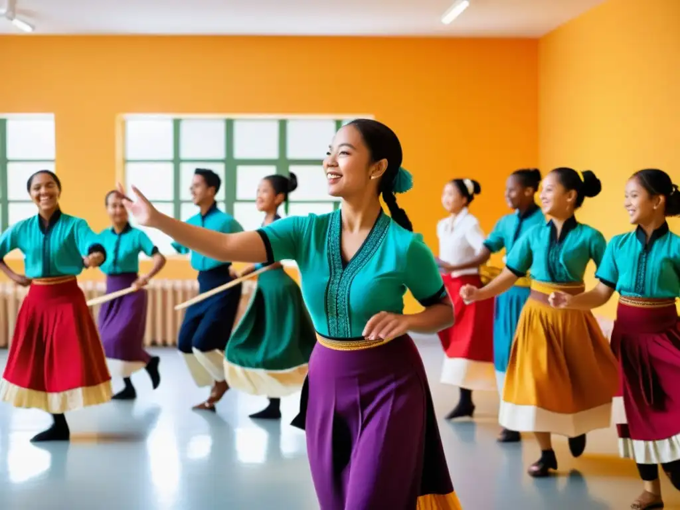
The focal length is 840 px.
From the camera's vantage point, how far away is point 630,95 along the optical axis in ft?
20.9

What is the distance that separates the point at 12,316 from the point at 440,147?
14.5ft

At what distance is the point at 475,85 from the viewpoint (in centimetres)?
837

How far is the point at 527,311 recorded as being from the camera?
12.9 feet

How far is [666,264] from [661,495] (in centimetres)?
103

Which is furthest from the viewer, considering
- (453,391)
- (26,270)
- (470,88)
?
(470,88)

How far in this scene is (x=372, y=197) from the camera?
2.18m

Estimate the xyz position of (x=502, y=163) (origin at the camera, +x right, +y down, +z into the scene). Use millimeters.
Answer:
(1625, -914, 8414)

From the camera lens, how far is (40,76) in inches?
321

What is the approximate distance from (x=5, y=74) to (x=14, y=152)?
32.2 inches

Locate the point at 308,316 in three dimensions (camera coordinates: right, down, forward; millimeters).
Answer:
(-188, 366, 5004)

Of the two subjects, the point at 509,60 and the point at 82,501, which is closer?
the point at 82,501

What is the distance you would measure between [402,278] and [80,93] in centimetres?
684

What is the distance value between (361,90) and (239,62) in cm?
123

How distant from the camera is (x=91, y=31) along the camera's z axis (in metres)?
8.01

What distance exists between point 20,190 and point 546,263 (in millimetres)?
6415

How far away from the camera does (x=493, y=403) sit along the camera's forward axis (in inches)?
220

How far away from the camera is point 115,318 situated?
550cm

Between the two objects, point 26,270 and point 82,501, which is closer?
point 82,501

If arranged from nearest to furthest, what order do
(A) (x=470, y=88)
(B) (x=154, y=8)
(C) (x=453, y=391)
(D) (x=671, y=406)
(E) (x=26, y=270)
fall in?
(D) (x=671, y=406) → (E) (x=26, y=270) → (C) (x=453, y=391) → (B) (x=154, y=8) → (A) (x=470, y=88)

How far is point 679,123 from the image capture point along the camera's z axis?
5.58m

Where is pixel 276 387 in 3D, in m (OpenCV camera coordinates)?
(-0.37, 0.77, 4.88)

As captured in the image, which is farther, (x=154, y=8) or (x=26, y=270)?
(x=154, y=8)
